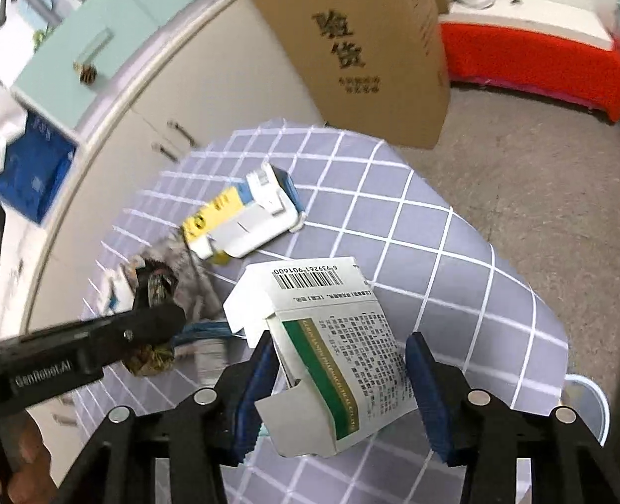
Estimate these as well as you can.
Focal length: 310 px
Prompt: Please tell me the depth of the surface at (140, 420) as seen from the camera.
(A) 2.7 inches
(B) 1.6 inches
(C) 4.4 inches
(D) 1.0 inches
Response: (A)

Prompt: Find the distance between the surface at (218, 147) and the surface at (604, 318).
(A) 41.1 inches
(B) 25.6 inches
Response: (A)

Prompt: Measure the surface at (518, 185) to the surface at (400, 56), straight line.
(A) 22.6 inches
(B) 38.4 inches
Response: (A)

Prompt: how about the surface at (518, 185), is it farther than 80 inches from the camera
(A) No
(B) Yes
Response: (A)

